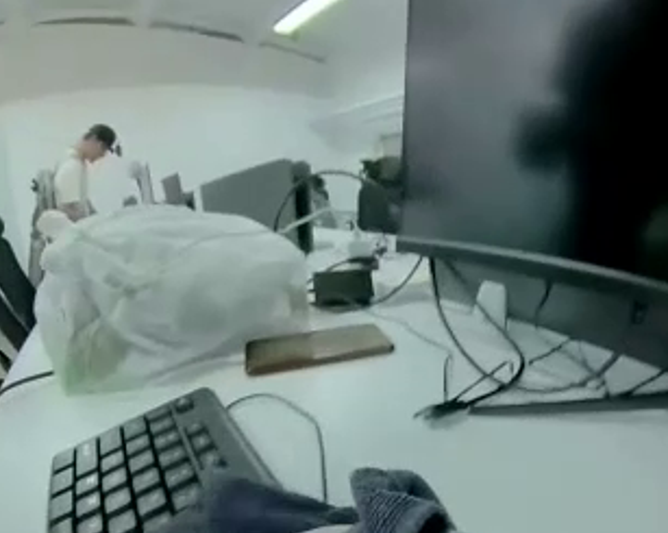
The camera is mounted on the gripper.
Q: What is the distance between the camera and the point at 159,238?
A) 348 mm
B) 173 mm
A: A)
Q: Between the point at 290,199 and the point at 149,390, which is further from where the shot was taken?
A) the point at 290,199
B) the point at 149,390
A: A)
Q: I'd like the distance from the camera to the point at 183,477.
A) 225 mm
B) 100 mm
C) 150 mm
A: C)
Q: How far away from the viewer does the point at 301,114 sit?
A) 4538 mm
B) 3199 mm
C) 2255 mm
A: A)
